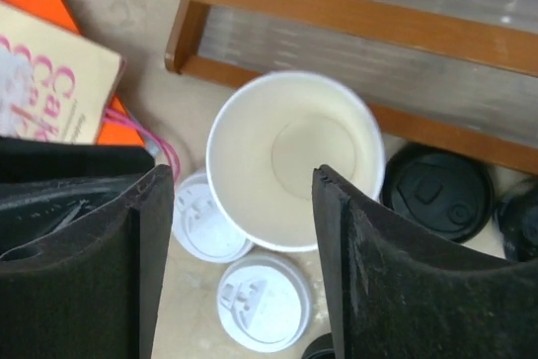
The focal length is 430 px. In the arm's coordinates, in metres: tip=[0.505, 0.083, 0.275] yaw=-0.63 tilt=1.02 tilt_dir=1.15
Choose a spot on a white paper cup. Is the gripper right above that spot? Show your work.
White paper cup: pixel (277, 107)
Going straight down, the gripper lands at: (335, 168)
Gap right in the image ≈ -0.012 m
Gap up in the image ≈ 0.035 m
Image right, in the arm's axes = (cos(yaw), sin(yaw)) = (cos(-0.63), sin(-0.63)) = (0.808, -0.589)
Image up, in the arm's axes = (-sin(yaw), cos(yaw)) = (0.589, 0.808)
Move = gap right * image right + gap up * image up = -0.012 * (0.808, -0.589) + 0.035 * (0.589, 0.808) = (0.011, 0.035) m
Target = tip + move = (0.505, 0.083) + (0.011, 0.035) = (0.516, 0.118) m
Distance to move = sqrt(0.011^2 + 0.035^2) = 0.037 m
Lined up (within 0.02 m)? 0.037 >= 0.02, so no
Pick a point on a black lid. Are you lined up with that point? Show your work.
Black lid: pixel (437, 191)
Going straight down, the gripper lands at: (335, 168)
Gap right in the image ≈ 0.084 m
Gap up in the image ≈ -0.018 m
Image right, in the arm's axes = (cos(yaw), sin(yaw)) = (cos(-0.63), sin(-0.63)) = (0.808, -0.589)
Image up, in the arm's axes = (-sin(yaw), cos(yaw)) = (0.589, 0.808)
Move = gap right * image right + gap up * image up = 0.084 * (0.808, -0.589) + (-0.018) * (0.589, 0.808) = (0.057, -0.064) m
Target = tip + move = (0.505, 0.083) + (0.057, -0.064) = (0.562, 0.019) m
Distance to move = sqrt(0.057^2 + (-0.064)^2) = 0.086 m
Lined up (within 0.02 m)? 0.086 >= 0.02, so no
